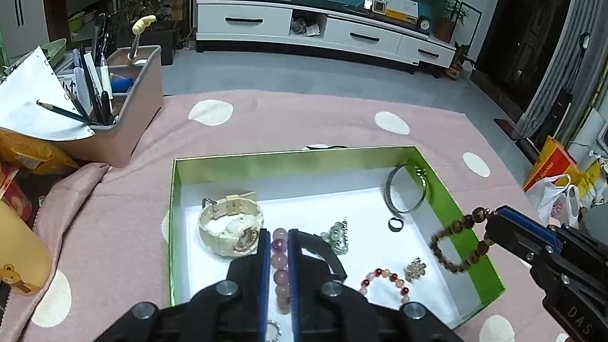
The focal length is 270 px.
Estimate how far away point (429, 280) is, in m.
0.25
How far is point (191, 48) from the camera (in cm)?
167.2
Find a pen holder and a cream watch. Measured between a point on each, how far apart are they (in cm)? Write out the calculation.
Pen holder: at (113, 144), depth ≈ 28.2 cm
Cream watch: at (237, 241), depth ≈ 22.5 cm
Gap across the image ≈ 18.8 cm
Depth gap = 28.2 - 22.5 = 5.7 cm
Distance = sqrt(gap across the image^2 + depth gap^2) = sqrt(18.8^2 + 5.7^2) = 19.6 cm
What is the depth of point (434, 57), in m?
1.80
